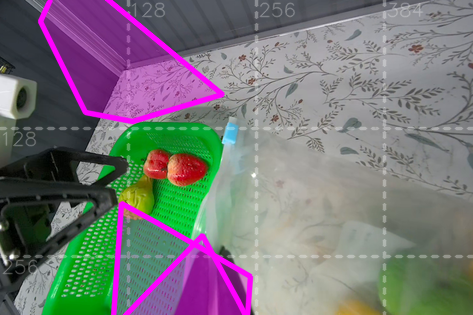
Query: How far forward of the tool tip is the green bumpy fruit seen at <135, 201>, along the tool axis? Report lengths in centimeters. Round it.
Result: 26 cm.
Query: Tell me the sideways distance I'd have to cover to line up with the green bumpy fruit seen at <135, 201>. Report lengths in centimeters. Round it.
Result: Left 14 cm.
